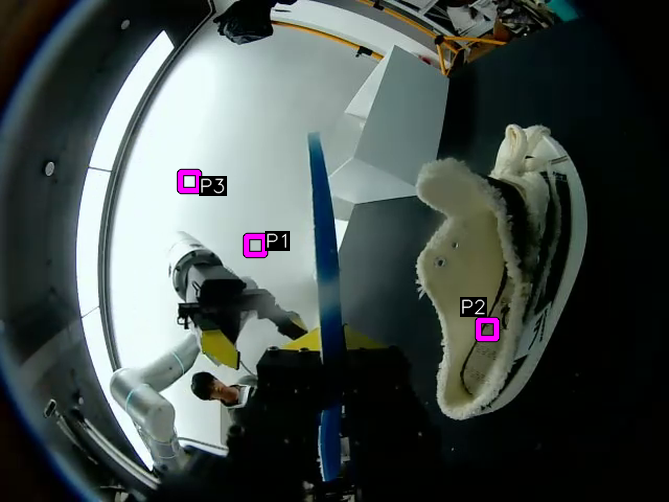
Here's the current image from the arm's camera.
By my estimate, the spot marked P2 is one hundred fifty-six millimetres from the camera.
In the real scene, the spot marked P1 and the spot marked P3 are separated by seven hundred eleven millimetres, point to point.
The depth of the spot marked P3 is one thousand three hundred one millimetres.
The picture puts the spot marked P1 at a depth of one thousand four hundred ninety-one millimetres.
